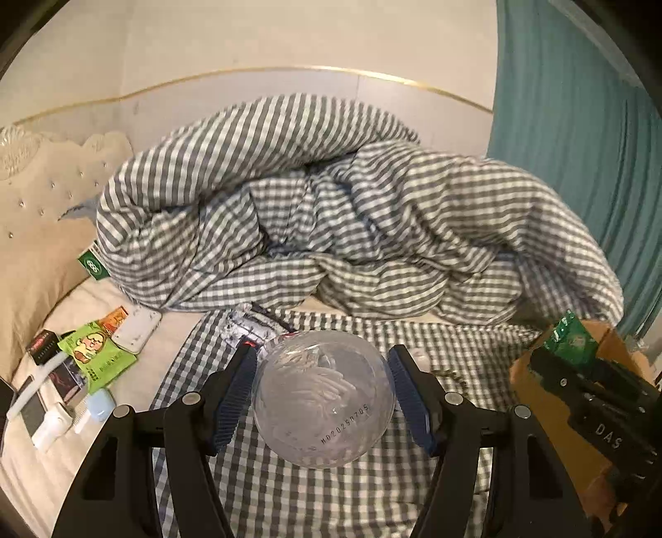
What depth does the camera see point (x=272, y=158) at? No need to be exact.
roughly 34 centimetres

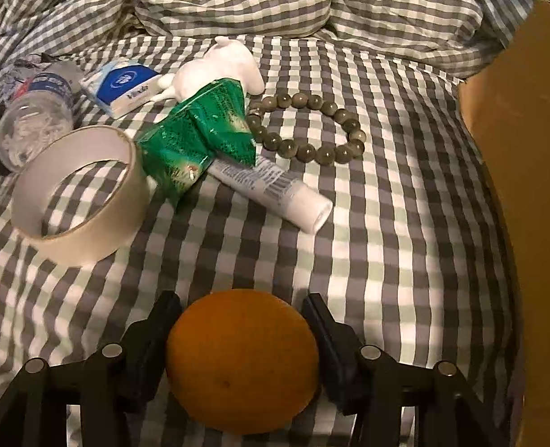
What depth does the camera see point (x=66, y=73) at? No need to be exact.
roughly 18 centimetres

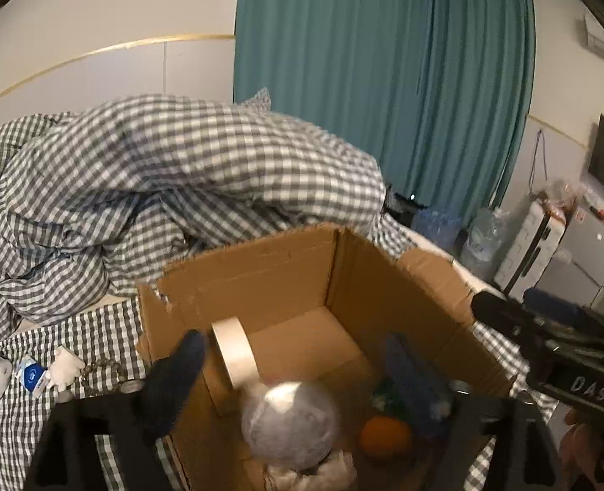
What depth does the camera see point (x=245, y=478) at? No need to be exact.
roughly 18 centimetres

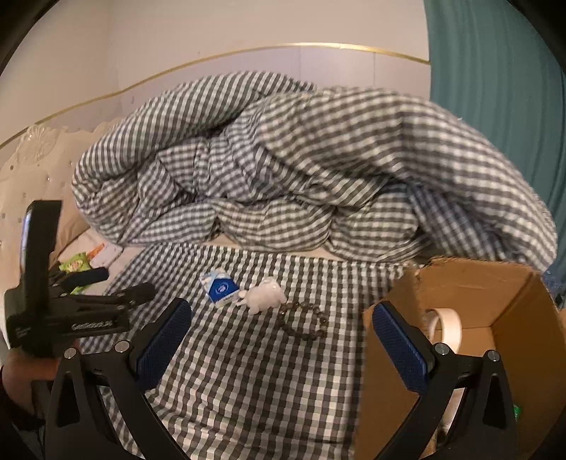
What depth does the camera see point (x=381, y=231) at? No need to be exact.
roughly 38 centimetres

